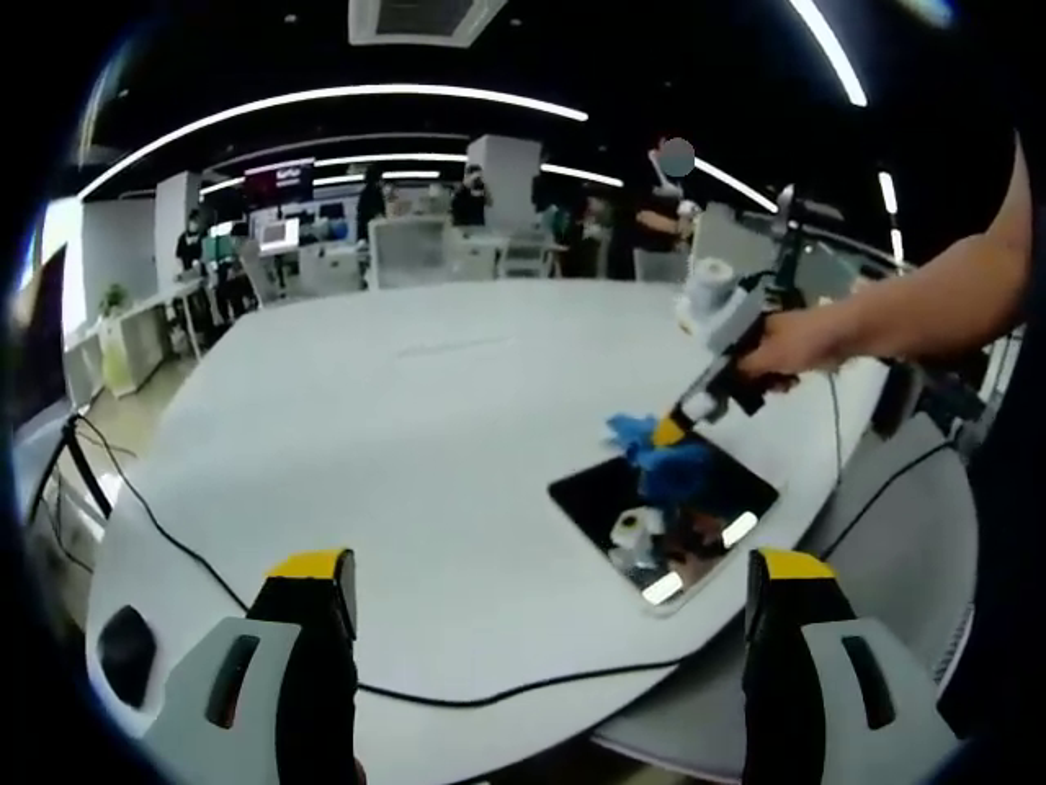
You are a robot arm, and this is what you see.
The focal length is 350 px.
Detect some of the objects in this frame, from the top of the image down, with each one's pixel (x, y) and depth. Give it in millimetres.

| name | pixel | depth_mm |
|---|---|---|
| computer monitor | [327, 211] | 2539 |
| computer monitor | [278, 236] | 2025 |
| gray chair | [407, 252] | 1710 |
| gray chair | [527, 254] | 3208 |
| gray chair | [649, 267] | 1664 |
| gray chair | [324, 270] | 2319 |
| blue cloth | [670, 476] | 325 |
| black tablet | [664, 555] | 255 |

